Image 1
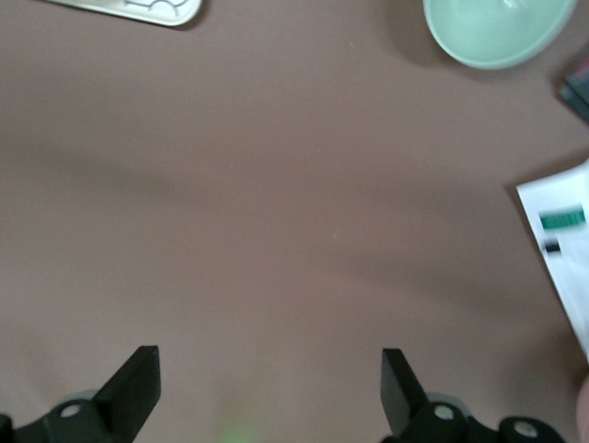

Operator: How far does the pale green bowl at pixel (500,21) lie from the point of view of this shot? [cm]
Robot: approximately 35.2 cm
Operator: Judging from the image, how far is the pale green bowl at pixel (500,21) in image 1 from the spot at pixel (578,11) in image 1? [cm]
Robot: approximately 7.4 cm
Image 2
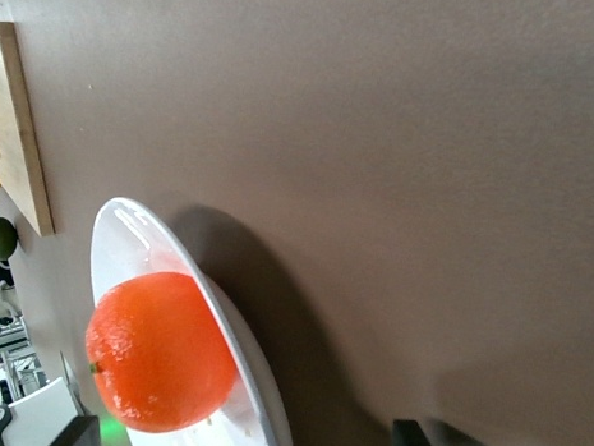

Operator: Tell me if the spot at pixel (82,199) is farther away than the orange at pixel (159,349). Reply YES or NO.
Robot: YES
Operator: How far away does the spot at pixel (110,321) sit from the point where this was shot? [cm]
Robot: approximately 20.5 cm
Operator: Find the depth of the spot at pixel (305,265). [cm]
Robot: approximately 17.7 cm
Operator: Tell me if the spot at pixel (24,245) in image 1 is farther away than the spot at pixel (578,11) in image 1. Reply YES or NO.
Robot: YES
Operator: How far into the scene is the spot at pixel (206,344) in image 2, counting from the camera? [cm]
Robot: approximately 20.4 cm
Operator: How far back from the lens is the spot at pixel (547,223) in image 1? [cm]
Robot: approximately 41.8 cm
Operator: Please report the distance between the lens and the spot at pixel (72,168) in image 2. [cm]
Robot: approximately 43.8 cm
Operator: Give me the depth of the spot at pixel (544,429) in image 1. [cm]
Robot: approximately 9.4 cm
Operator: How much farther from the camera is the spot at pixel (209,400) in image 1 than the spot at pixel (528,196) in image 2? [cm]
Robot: 47.9 cm
